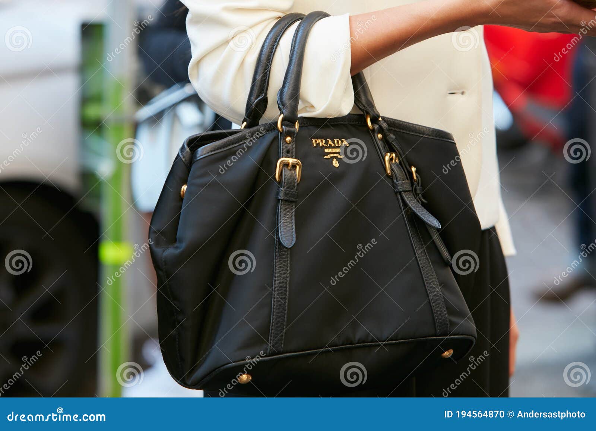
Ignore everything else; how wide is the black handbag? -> 367 millimeters
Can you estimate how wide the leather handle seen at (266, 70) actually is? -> 17 millimeters
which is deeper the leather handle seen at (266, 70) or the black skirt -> The black skirt
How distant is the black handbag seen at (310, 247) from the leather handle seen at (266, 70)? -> 195 millimeters
